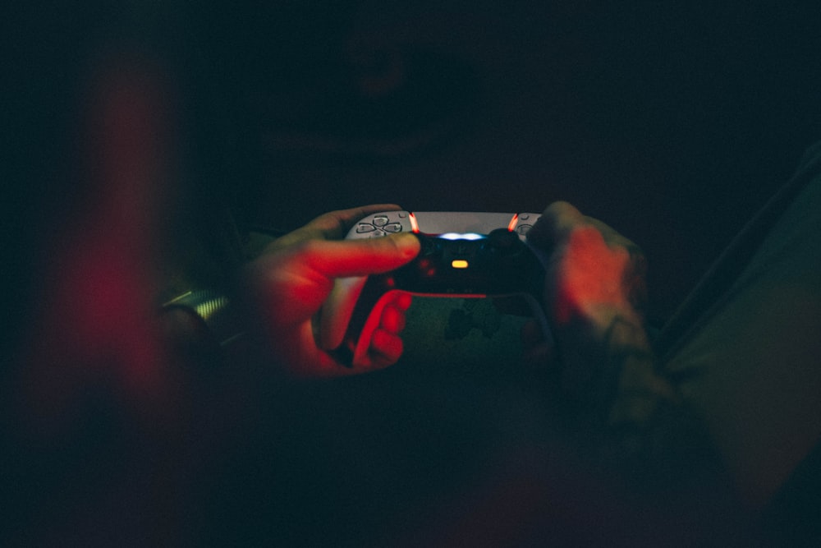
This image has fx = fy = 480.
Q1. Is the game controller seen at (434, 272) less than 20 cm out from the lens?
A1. nope

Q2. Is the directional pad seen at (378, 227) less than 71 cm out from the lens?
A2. yep

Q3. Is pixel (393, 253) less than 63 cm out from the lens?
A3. yep

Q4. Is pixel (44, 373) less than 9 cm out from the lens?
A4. nope

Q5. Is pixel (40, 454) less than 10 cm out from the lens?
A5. nope

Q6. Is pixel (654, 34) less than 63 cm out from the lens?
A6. yep

